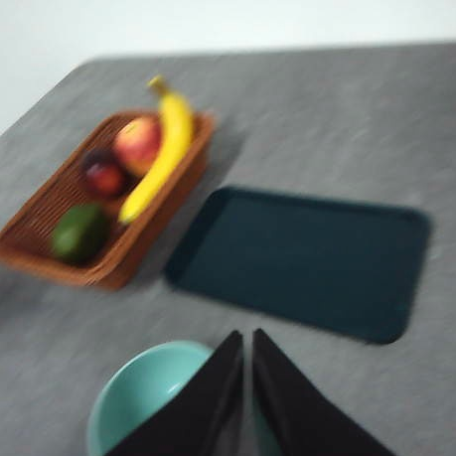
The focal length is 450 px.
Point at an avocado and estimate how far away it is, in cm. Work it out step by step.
Location: (79, 233)
Edges: (56, 258), (102, 211)
Size in the image = sqrt((102 - 56)**2 + (258 - 211)**2) = 66 px
Real size ~ 7.6 cm
Distance = focal length * real size / size in the image = 450 * 7.6 / 66 = 51.8 cm
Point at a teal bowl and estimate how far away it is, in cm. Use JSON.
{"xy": [154, 377], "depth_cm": 39.9}
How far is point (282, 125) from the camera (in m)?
0.644
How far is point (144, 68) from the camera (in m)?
0.896
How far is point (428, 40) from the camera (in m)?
0.681
